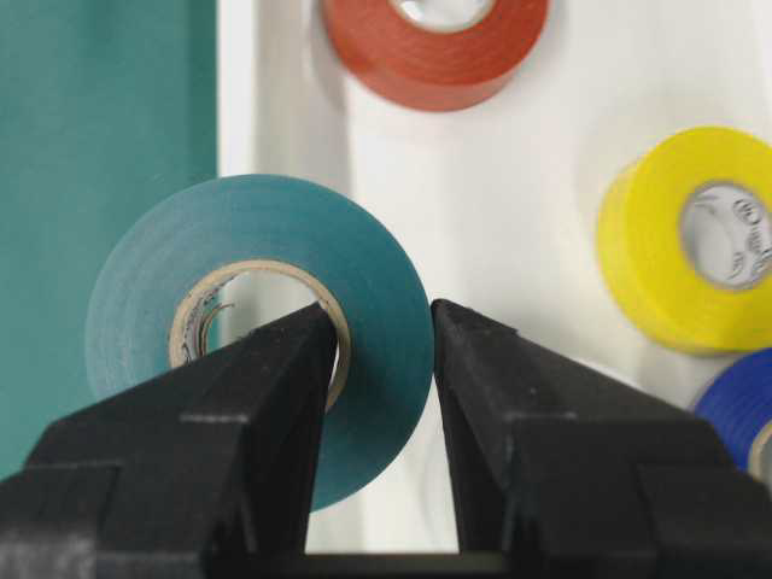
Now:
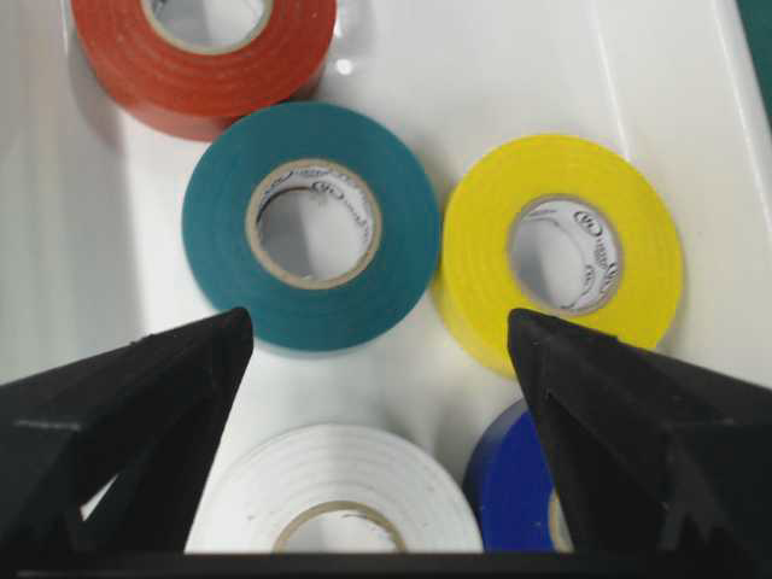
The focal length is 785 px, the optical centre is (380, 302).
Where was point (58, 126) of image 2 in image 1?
[298, 83]
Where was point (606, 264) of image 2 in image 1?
[759, 251]
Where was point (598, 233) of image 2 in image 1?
[755, 221]
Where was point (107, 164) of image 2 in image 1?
[335, 120]
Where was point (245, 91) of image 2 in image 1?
[466, 67]
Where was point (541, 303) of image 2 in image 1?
[704, 276]
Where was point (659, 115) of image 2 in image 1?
out of view
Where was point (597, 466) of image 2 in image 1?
on the gripper
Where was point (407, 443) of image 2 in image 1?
hidden
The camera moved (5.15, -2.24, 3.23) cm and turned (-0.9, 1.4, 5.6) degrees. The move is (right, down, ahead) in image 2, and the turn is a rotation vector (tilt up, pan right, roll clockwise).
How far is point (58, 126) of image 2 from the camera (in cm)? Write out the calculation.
In image 1: (298, 83)
Lens distortion: small
Corrected for the turn = (298, 83) rotated by (0.9, -1.4, -5.6) degrees = (256, 79)
Shift in x = 256 − 58 = 198 px
Pixels from centre = 256 − 380 = -124 px
Depth = (focal length × move right − pixels from centre × move ahead) / shift = (785 × 5.15 − (-124) × 3.23) / 198 = (4042.75 − (-400.52)) / 198 = 4443.27 / 198 = 22.4 cm
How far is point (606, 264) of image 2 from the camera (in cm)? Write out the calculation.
In image 1: (759, 251)
Lens distortion: small
Corrected for the turn = (759, 251) rotated by (0.9, -1.4, -5.6) degrees = (729, 204)
Shift in x = 729 − 606 = 123 px
Pixels from centre = 729 − 380 = 349 px
Depth = (focal length × move right − pixels from centre × move ahead) / shift = (785 × 5.15 − 349 × 3.23) / 123 = (4042.75 − 1127.27) / 123 = 2915.48 / 123 = 23.7 cm
